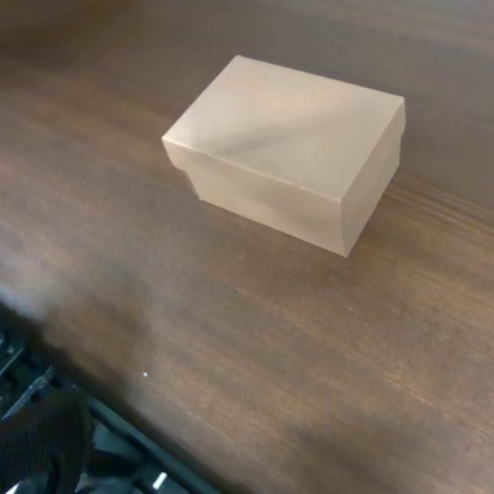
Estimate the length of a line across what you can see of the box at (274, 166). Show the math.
Real size ≈ 15.9 cm
Edges: (254, 219), (310, 75)
Size in pixels = √((310 − 254)² + (219 − 75)²) = 155 px
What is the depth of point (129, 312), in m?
0.456
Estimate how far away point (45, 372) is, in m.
0.405
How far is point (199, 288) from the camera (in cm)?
46.0
